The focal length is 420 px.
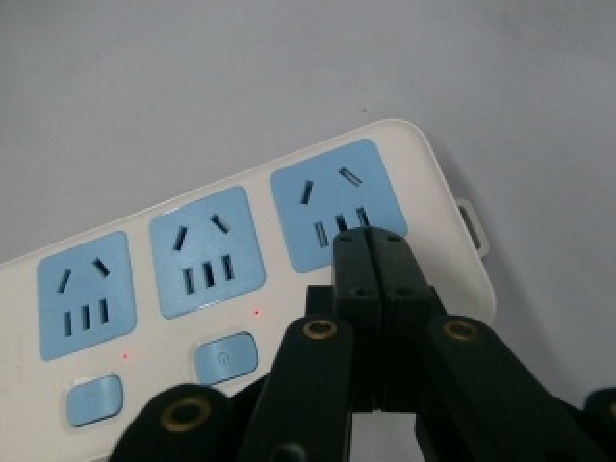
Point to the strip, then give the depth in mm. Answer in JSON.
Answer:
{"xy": [156, 289], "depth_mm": 128}

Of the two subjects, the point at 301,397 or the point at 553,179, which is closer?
the point at 301,397

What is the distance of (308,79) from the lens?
176 mm

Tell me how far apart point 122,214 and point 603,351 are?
18.0 cm

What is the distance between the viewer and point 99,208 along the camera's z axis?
7.19 inches

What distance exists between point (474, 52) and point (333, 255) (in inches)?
4.70

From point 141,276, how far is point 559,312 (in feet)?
0.42

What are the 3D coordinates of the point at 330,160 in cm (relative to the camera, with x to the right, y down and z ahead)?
(0.7, -2.1, 12.7)

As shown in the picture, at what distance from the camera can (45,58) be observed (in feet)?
0.74

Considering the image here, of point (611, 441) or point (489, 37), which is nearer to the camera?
point (611, 441)

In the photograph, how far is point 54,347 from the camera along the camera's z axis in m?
0.13

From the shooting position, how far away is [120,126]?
0.20 meters

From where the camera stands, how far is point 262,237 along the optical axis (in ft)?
0.41

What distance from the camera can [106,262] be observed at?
0.14 meters

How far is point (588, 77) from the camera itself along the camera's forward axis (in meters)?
0.14

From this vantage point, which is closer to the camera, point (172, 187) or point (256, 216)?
point (256, 216)

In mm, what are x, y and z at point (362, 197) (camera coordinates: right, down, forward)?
(16, -10, 121)

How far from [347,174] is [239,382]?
66 millimetres
